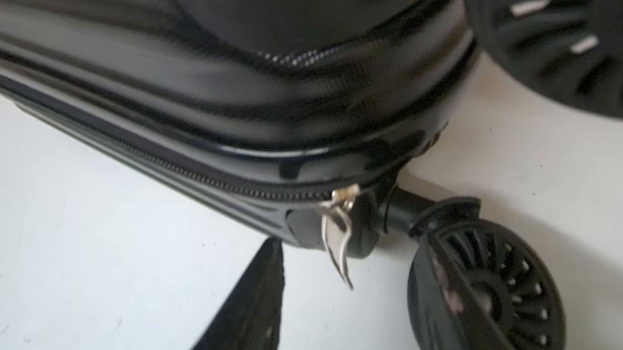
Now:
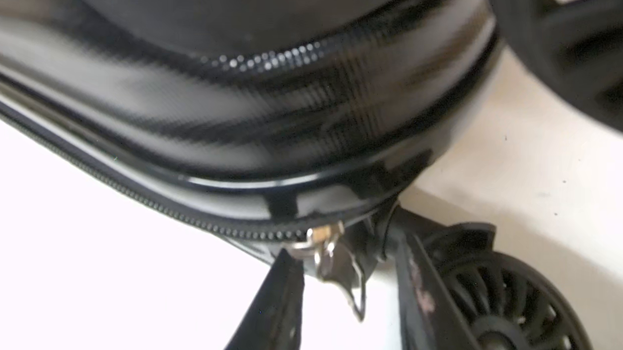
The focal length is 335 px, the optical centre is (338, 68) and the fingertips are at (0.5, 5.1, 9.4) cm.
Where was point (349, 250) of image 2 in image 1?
[358, 219]
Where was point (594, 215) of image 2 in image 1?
[566, 194]
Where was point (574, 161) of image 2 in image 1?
[548, 149]
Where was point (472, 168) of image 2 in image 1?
[461, 155]
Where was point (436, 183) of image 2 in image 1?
[429, 168]
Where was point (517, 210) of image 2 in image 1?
[499, 191]
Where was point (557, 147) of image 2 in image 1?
[534, 137]
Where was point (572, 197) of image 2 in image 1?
[547, 179]
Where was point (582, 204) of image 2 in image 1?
[556, 185]
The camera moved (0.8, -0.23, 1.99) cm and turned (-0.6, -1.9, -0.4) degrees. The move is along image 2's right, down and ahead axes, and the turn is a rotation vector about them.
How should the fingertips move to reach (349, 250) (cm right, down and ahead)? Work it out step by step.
Same point in image 1: (358, 219)
Lens distortion: small
With the camera's turn undone = (358, 219) rotated by (0.6, 1.9, 0.4) degrees = (368, 215)
Disparity in y = 215 - 250 = -35 px
Pixels from centre = 215 - 68 = 147 px
Depth = (focal length * move down - pixels from centre * move ahead) / disparity = (335 * (-0.23) - 147 * 1.99) / (-35) = (-77.05 - 292.53) / (-35) = -369.58 / (-35) = 10.6 cm
Right of the camera ~ 0.4 cm
Down from the camera ~ 5.4 cm
Offset = (right, down, depth) - fingertips = (0.4, 5.4, 10.6) - (0.5, 5.1, 9.4) = (-0.1, 0.3, 1.2) cm
Between the fingers? maybe
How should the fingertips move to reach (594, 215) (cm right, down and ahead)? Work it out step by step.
Same point in image 1: (566, 194)
Lens distortion: small
With the camera's turn undone = (566, 194) rotated by (0.6, 1.9, 0.4) degrees = (581, 195)
Disparity in y = 195 - 215 = -20 px
Pixels from centre = 195 - 68 = 127 px
Depth = (focal length * move down - pixels from centre * move ahead) / disparity = (335 * (-0.23) - 127 * 1.99) / (-20) = (-77.05 - 252.73) / (-20) = -329.78 / (-20) = 16.5 cm
Right of the camera ~ 12.7 cm
Down from the camera ~ 6.8 cm
Offset = (right, down, depth) - fingertips = (12.7, 6.8, 16.5) - (0.5, 5.1, 9.4) = (12.2, 1.7, 7.1) cm
Between the fingers? no
